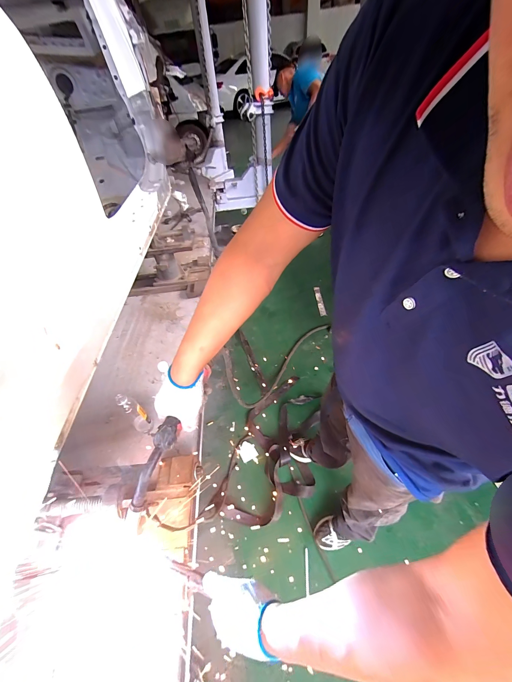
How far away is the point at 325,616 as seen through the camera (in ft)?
1.086

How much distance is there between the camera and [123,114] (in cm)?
153.1

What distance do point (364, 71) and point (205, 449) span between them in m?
1.421

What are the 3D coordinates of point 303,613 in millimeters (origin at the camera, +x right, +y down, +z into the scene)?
(63, 358, 348)

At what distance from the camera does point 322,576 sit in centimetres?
103.8

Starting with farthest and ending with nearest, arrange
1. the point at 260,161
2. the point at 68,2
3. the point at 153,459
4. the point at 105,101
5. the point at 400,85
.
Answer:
the point at 260,161 → the point at 105,101 → the point at 68,2 → the point at 153,459 → the point at 400,85

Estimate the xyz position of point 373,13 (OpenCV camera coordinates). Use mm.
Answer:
(84, -234, 189)

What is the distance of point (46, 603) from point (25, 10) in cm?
212.8

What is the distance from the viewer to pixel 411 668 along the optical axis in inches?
10.03

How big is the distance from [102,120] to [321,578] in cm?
250.5

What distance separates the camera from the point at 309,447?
1265 millimetres

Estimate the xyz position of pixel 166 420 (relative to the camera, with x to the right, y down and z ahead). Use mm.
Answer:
(-160, 143, 473)

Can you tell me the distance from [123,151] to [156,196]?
1.743 ft

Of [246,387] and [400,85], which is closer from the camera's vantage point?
[400,85]

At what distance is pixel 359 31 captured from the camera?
20.1 cm

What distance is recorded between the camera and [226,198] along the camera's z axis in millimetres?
2540

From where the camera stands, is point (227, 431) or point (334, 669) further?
point (227, 431)

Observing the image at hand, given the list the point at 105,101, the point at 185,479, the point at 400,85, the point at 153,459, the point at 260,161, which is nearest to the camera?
the point at 400,85

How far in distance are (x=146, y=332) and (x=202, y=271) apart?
46.2cm

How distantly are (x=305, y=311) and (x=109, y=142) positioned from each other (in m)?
1.623

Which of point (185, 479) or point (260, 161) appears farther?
point (260, 161)

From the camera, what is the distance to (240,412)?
150.2cm

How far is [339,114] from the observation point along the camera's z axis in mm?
227
